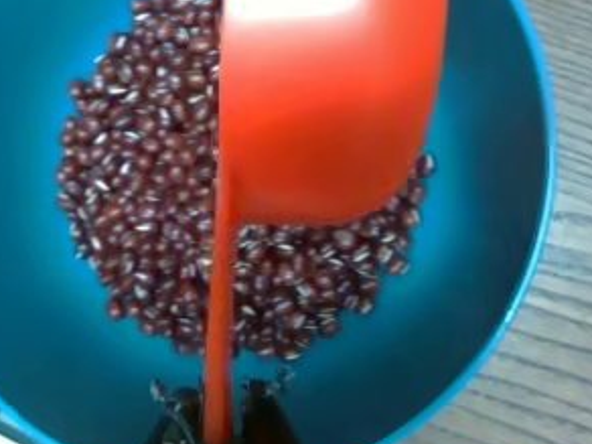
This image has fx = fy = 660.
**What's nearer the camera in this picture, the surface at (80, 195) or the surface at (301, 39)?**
The surface at (301, 39).

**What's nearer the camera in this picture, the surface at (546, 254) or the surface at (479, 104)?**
The surface at (479, 104).

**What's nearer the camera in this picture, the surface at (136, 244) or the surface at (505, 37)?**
The surface at (505, 37).

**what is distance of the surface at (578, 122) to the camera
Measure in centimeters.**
25.2 cm.

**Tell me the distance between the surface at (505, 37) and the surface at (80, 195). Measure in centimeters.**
13.8 cm.

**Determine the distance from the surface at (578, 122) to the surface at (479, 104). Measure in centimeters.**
8.7 cm.

